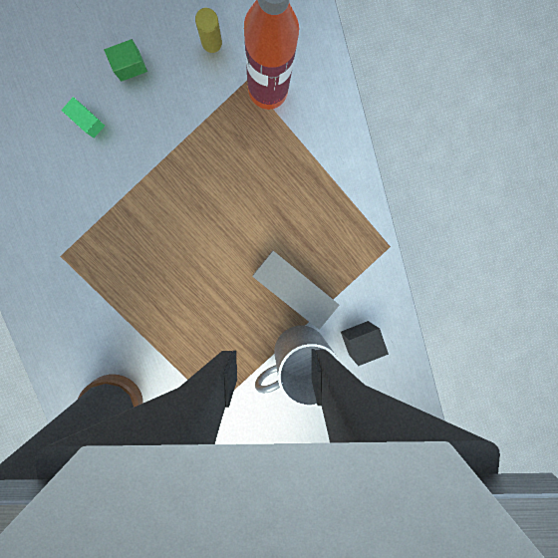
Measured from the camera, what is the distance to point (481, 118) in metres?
1.205

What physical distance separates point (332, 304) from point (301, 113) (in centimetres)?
28.4

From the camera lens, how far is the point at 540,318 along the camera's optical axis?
51.46 inches

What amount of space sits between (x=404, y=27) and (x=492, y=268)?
1013mm

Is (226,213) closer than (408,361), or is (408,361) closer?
(226,213)

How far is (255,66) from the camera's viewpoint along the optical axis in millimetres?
345

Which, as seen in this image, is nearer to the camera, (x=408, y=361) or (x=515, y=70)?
(x=408, y=361)

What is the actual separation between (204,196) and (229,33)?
0.753ft

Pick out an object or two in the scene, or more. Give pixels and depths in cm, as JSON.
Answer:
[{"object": "block", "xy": [295, 290], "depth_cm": 43.6}, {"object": "cylinder", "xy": [208, 30], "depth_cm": 38.5}, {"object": "mug", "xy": [294, 365], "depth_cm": 47.6}, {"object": "bottle", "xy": [270, 51], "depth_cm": 31.5}]

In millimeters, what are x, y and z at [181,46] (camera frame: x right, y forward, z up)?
(-136, 424, 326)

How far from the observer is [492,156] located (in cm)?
122.3

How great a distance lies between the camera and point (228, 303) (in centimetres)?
46.4

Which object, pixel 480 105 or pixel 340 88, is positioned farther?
pixel 480 105

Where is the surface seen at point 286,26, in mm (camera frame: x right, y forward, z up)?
(7, 298, 249)

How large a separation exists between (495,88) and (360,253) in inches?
49.43

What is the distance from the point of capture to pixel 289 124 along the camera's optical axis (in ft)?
1.457

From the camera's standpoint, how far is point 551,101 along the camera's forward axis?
1217 mm

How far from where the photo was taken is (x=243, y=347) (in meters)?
0.472
